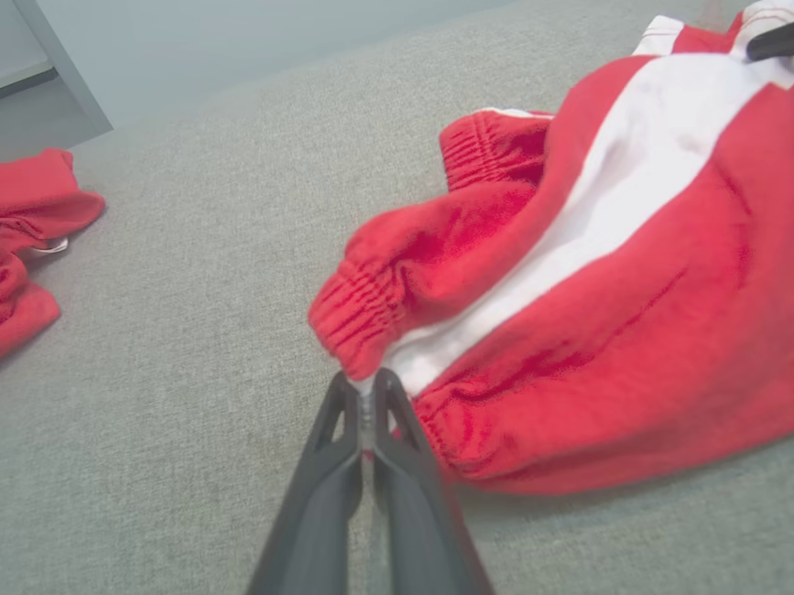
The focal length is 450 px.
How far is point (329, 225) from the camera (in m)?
0.21
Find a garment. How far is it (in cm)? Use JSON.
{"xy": [658, 275], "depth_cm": 11.5}
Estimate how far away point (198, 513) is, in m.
0.15
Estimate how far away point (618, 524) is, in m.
0.12
